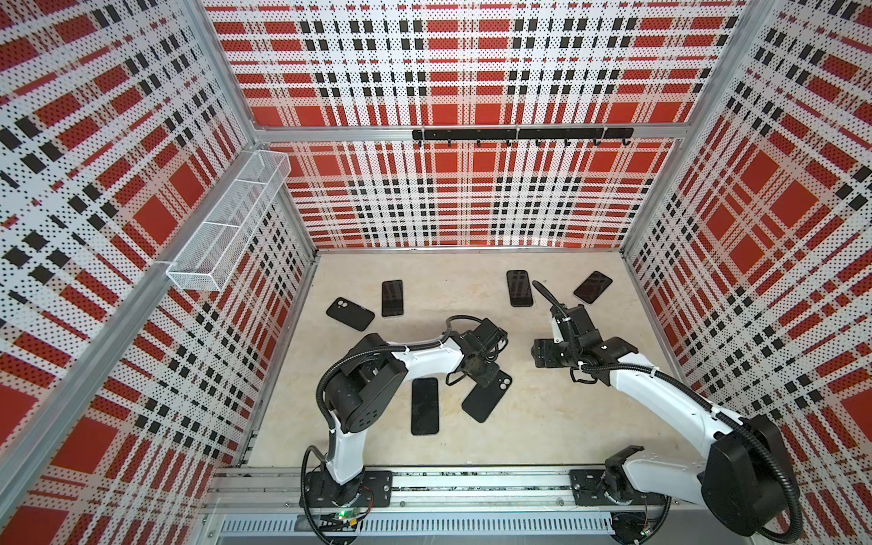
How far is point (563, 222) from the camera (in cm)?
120.6
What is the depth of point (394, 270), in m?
1.198
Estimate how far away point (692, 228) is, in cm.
93.9
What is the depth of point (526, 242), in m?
1.274
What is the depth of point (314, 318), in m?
1.057
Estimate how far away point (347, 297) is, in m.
1.105
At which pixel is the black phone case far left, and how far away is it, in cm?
(345, 310), 106.7 cm
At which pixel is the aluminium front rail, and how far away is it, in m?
(259, 488), 0.764 m
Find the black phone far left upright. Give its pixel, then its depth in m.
(393, 298), 1.218 m
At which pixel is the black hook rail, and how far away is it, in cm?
(419, 135), 89.5 cm
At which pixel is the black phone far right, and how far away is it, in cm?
(595, 285), 115.7 cm
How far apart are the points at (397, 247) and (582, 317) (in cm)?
81.5
